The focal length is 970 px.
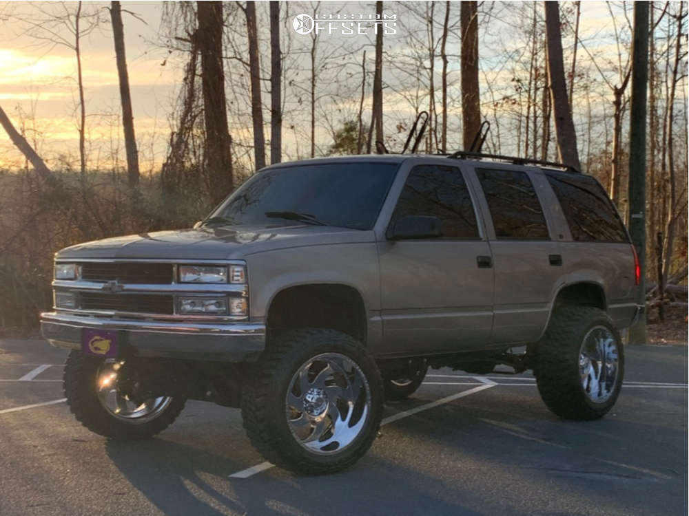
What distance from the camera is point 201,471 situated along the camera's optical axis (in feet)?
19.8

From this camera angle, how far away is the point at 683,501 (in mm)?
5527

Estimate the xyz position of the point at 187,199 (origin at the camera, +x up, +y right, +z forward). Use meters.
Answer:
(1.16, -3.09, 19.12)

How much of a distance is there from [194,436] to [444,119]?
19.5m

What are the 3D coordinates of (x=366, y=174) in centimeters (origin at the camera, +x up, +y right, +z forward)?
(62, 17, 718)

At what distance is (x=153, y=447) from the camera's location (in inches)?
269

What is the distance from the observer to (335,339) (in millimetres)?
6086

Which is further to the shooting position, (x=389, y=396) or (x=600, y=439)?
(x=389, y=396)

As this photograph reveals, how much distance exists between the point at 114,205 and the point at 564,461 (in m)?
11.8

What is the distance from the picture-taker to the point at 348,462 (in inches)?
239

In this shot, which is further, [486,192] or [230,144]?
[230,144]

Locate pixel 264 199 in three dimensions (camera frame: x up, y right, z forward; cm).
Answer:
(45, -61, 746)

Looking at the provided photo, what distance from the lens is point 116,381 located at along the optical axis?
675 cm

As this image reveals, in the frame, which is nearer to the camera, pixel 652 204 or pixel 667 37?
pixel 667 37

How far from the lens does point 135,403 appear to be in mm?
7031

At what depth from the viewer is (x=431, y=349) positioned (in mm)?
7086

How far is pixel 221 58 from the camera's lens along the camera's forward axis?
1923 centimetres

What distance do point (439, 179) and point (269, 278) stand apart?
81.1 inches

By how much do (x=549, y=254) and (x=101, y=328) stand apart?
375 centimetres

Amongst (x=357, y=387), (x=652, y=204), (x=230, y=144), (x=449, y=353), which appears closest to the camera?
(x=357, y=387)

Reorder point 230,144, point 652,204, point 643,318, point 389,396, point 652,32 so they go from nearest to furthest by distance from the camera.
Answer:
point 389,396 < point 643,318 < point 230,144 < point 652,32 < point 652,204

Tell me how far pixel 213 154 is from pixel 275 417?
1393 centimetres

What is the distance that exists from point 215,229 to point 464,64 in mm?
16066
